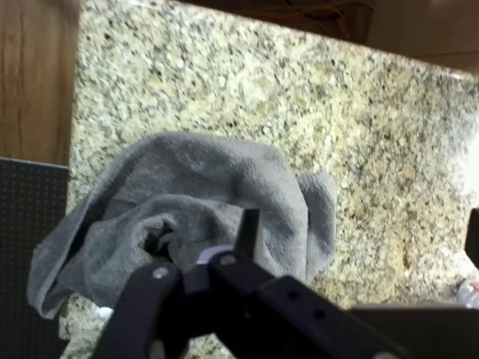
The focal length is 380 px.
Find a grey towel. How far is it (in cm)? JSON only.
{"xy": [221, 166], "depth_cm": 48.4}
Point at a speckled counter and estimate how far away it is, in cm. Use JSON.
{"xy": [377, 135], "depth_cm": 55.3}
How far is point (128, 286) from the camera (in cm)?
10.3
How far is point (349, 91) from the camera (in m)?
0.528
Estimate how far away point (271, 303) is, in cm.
8.9
